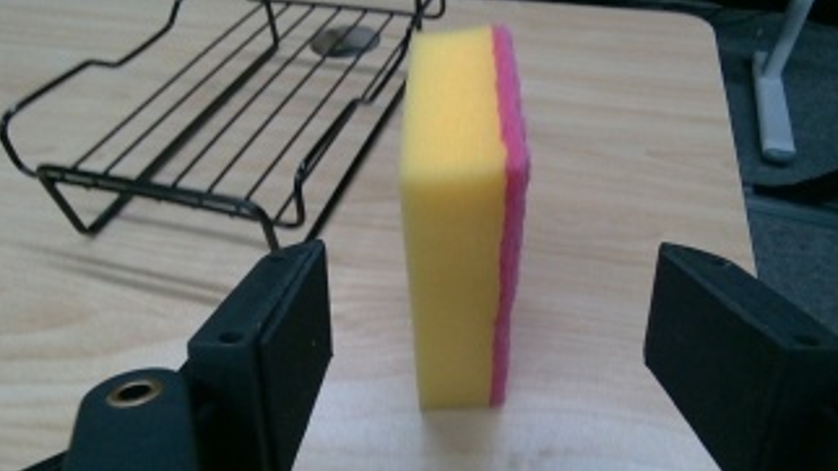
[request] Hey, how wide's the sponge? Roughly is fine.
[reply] Maybe 1 in.
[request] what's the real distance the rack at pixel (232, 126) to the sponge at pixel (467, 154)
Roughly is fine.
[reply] Roughly 10 in in a straight line.
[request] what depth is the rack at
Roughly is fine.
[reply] It's about 13 in away.
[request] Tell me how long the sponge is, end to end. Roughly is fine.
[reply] Looks like 5 in.
